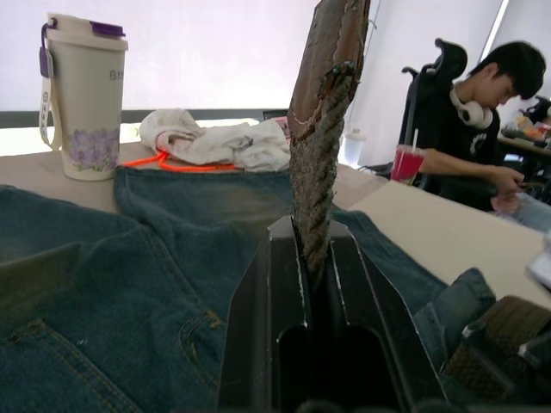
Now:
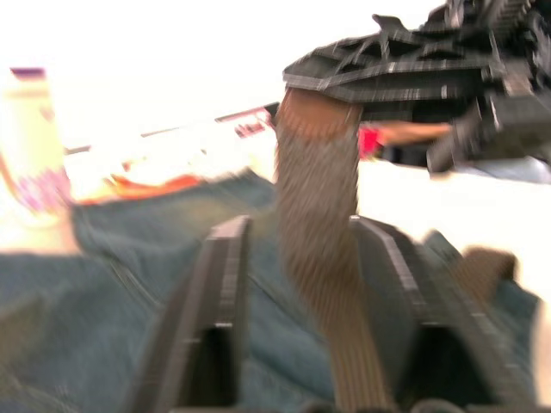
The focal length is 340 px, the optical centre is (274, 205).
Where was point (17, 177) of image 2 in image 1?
[72, 128]
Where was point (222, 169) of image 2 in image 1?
[264, 162]
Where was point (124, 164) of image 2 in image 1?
[170, 137]
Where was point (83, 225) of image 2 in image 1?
[123, 188]
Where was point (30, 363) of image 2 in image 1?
[58, 309]
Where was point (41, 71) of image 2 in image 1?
[117, 32]
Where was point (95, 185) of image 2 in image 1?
[138, 151]
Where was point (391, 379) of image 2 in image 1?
on the gripper
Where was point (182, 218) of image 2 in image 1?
[217, 202]
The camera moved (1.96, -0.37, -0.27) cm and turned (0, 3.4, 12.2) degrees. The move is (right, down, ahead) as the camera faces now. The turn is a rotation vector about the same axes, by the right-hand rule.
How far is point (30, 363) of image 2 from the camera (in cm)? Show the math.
In image 1: (58, 309)
Lens distortion: small
Without the rotation = (58, 309) rotated by (0, -3.4, -12.2) degrees = (57, 360)
Parallax in x = 57 - 30 = 27 px
Pixels from centre = 57 - 274 = -217 px
Depth = (focal length * move right - pixels from centre * move ahead) / parallax = (340 * 1.96 - (-217) * (-0.27)) / 27 = (666.4 - 58.59) / 27 = 607.81 / 27 = 22.5 cm
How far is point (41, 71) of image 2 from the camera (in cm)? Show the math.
In image 1: (117, 32)
Lens distortion: small
Without the rotation = (117, 32) rotated by (0, -3.4, -12.2) degrees = (57, 67)
Parallax in x = 57 - 41 = 16 px
Pixels from centre = 57 - 274 = -217 px
Depth = (focal length * move right - pixels from centre * move ahead) / parallax = (340 * 1.96 - (-217) * (-0.27)) / 16 = (666.4 - 58.59) / 16 = 607.81 / 16 = 38.0 cm
